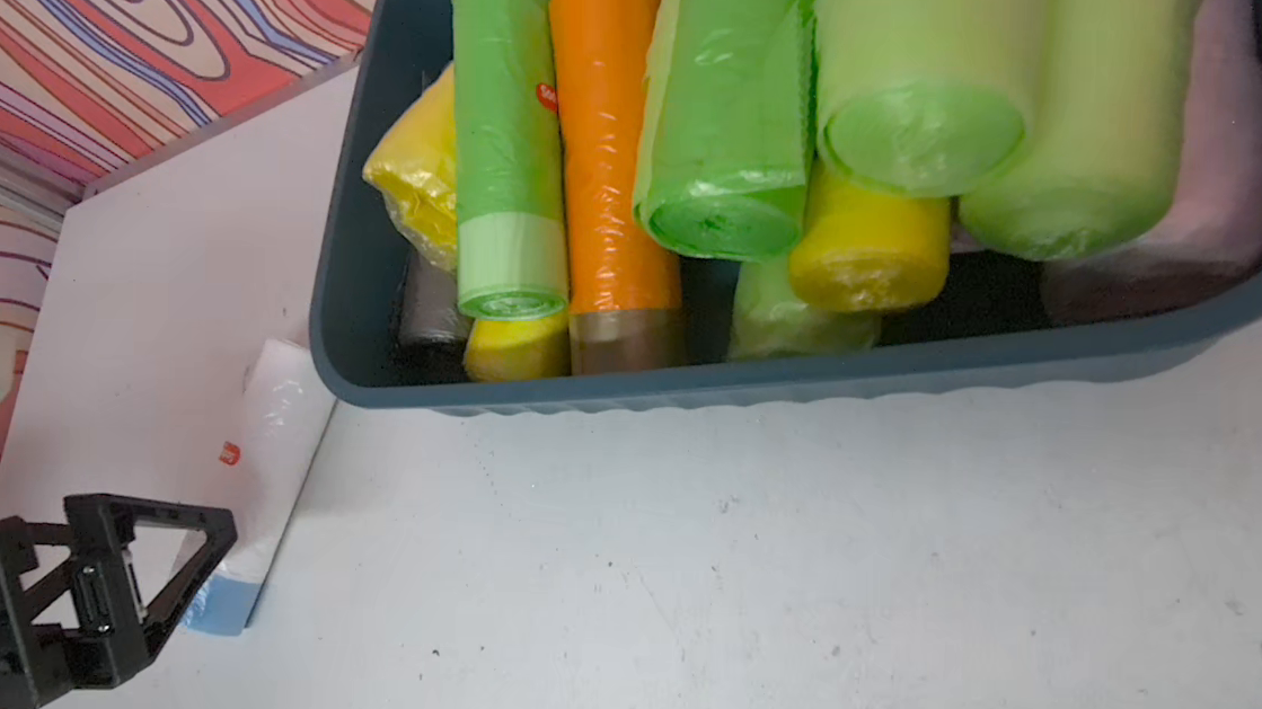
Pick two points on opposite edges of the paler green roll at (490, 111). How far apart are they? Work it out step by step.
Real size ~ 3.8 cm
Edges: (455, 112), (553, 110)
Size in the image = sqrt((553 - 455)**2 + (112 - 110)**2) = 98 px
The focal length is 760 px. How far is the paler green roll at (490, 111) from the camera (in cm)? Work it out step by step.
Distance = focal length * real size / size in the image = 760 * 3.8 / 98 = 29.5 cm
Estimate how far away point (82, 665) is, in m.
0.29
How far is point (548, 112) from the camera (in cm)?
29.6
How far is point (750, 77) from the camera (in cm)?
20.2
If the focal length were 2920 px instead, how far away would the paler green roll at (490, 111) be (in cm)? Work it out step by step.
Distance = focal length * real size / size in the image = 2920 * 3.8 / 98 = 113.2 cm
